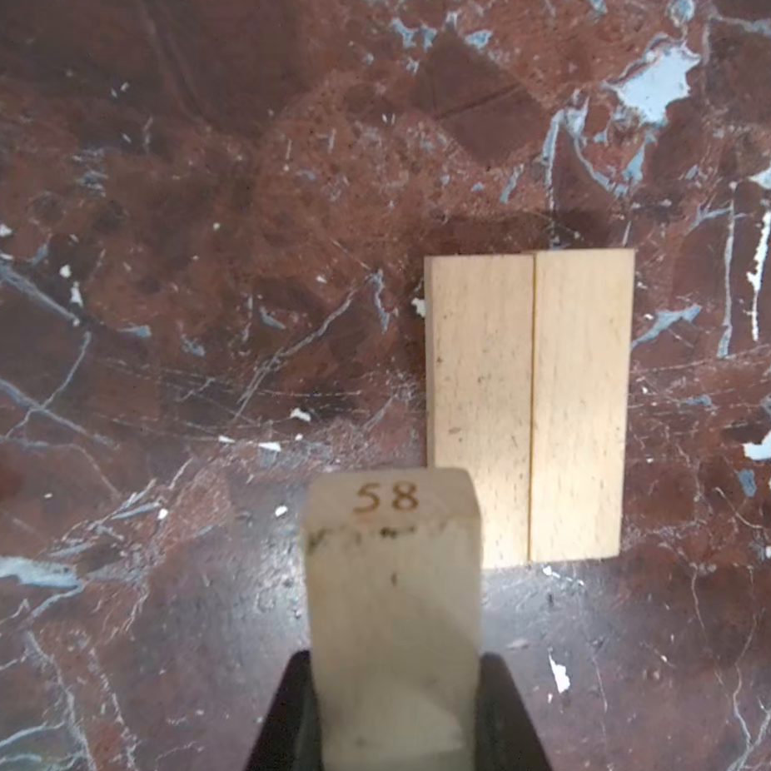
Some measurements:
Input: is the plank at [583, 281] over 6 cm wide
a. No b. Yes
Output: a. No
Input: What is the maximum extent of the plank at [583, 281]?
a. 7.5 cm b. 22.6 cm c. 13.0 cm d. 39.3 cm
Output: a. 7.5 cm
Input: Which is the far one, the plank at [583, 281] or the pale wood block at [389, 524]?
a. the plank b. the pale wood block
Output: a. the plank
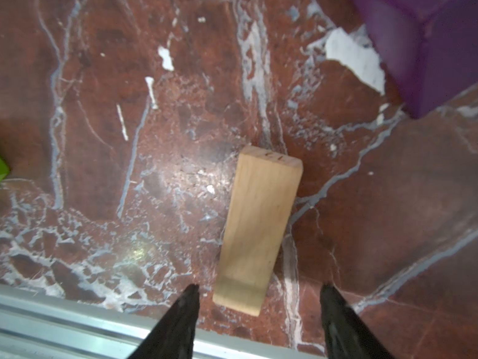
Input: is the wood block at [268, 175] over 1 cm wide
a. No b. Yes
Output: b. Yes
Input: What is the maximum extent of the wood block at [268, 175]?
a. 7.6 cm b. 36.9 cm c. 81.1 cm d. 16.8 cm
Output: a. 7.6 cm
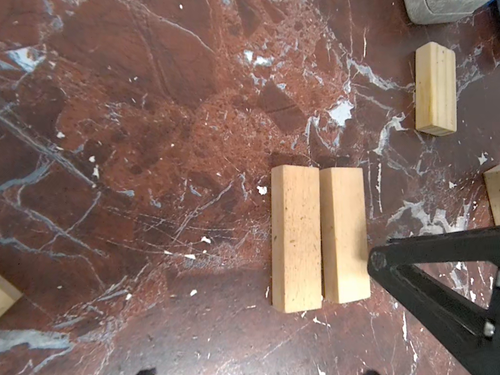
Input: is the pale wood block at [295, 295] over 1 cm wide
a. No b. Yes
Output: b. Yes
